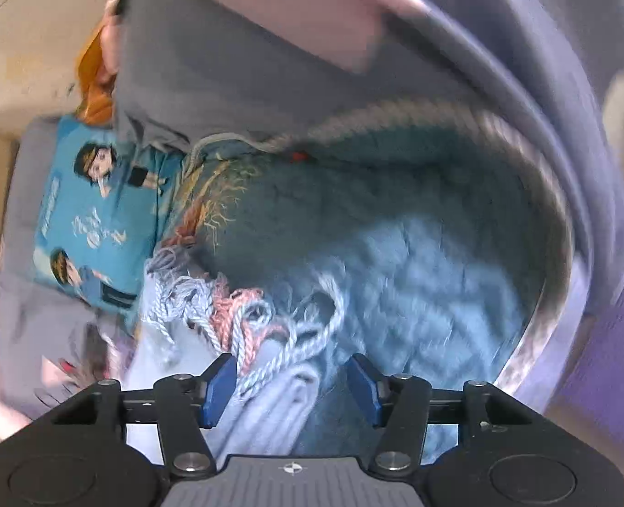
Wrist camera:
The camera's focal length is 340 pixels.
When the spot at pixel (276, 282) and the spot at pixel (372, 334) are compared by distance to the camera, the closer is the spot at pixel (372, 334).
The spot at pixel (399, 126) sits 14.6 centimetres from the camera.
The distance of the spot at pixel (336, 34) from the spot at pixel (542, 212) is about 10.2 centimetres.
The distance between the lens and the spot at pixel (542, 212) is 10.6 centimetres.
From where the picture was taken, the spot at pixel (336, 34) is about 11.0 centimetres away.
In this image, the depth of the spot at pixel (290, 426) is roughly 16.1 centimetres.
The Euclidean distance from the spot at pixel (276, 282) to the spot at pixel (558, 251) measures 16.4 centimetres.
